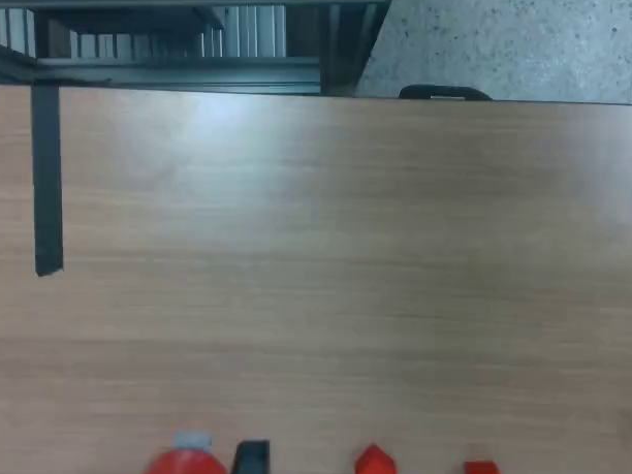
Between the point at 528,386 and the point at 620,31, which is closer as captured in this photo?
the point at 528,386

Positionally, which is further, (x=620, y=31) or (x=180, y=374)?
(x=620, y=31)

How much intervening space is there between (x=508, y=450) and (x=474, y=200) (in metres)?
0.22

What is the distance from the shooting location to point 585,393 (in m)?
0.54

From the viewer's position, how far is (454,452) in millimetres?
550

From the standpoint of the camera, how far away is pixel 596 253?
53.0 centimetres

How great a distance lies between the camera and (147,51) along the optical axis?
103.7 centimetres

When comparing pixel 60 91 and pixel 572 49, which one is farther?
pixel 572 49

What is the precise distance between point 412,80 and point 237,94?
81.6cm

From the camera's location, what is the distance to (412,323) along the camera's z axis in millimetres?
539

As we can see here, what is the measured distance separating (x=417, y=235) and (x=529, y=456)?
21.6cm

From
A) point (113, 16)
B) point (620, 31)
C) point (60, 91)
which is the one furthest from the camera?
point (620, 31)

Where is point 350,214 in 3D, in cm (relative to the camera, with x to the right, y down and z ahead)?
(2.9, -1.9, 52.9)

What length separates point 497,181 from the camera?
0.53 m

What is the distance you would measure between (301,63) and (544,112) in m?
0.56

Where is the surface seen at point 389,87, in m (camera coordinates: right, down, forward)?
(0.148, -0.301, 1.271)

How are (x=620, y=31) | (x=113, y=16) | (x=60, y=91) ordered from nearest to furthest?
(x=60, y=91), (x=113, y=16), (x=620, y=31)

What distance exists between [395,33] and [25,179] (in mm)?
903

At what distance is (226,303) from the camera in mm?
539

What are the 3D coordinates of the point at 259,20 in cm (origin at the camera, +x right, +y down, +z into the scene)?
(-9.2, -35.3, 103.5)

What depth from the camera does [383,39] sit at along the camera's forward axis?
1.26 metres

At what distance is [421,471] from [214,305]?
23.2 cm

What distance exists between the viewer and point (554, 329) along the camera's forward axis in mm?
538
